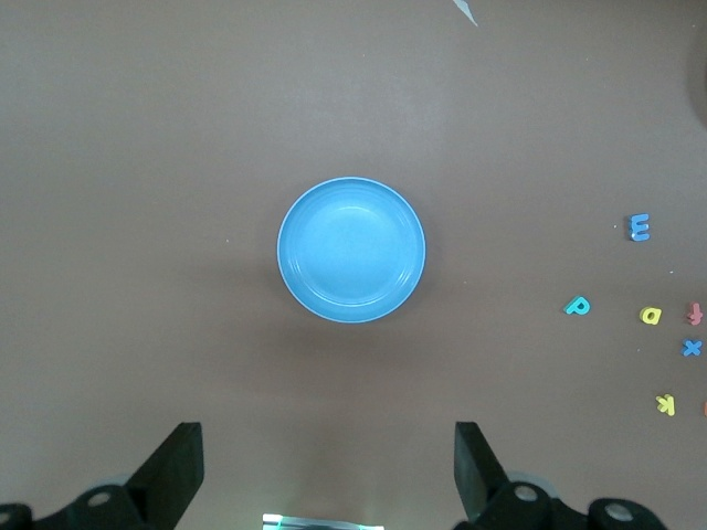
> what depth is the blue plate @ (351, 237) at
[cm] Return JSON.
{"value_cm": 58.3}
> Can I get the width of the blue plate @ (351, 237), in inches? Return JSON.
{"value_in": 7.7}
